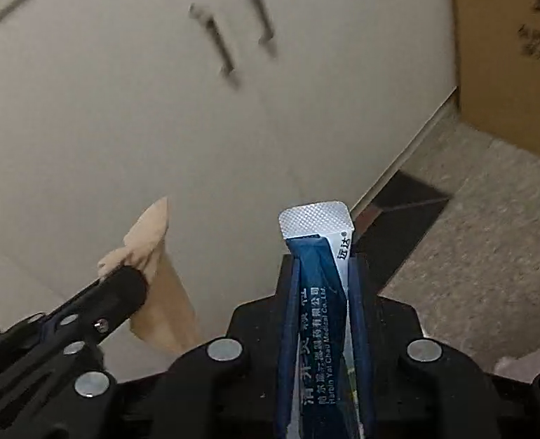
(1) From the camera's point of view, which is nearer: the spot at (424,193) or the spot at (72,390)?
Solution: The spot at (72,390)
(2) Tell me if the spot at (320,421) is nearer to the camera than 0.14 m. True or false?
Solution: True
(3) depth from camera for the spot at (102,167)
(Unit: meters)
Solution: Roughly 0.463 m
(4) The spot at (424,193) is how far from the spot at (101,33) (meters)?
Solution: Roughly 0.770 m
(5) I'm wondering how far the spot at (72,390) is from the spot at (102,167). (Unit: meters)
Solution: Roughly 0.429 m
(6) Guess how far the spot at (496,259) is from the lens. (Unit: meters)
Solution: Roughly 0.787 m
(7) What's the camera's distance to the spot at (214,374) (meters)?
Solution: Roughly 0.077 m
